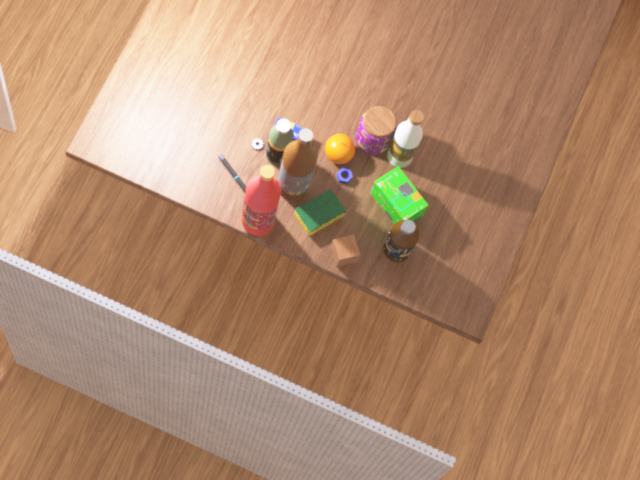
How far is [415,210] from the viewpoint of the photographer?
3126 mm

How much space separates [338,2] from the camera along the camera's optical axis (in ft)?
11.03

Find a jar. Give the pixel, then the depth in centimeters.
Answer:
(376, 130), 313.9 centimeters

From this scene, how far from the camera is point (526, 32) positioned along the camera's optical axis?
339.4cm

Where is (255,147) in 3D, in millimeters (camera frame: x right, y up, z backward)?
(-151, 217, -3205)

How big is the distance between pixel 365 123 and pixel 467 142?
28.6 cm

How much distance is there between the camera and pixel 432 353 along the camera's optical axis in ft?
12.57

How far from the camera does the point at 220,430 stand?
11.014 feet

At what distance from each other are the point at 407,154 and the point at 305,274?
2.639 feet

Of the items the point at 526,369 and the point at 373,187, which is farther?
the point at 526,369

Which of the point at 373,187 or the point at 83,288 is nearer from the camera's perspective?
the point at 83,288

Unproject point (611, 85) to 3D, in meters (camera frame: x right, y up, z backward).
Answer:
(0.890, 0.472, -4.173)

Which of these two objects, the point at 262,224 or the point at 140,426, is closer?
the point at 262,224

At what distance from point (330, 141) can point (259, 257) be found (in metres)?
0.77

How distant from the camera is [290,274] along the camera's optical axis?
3862 millimetres

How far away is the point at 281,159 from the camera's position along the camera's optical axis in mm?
3169

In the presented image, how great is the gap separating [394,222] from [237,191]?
1.220 feet

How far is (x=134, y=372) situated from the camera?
125.13 inches
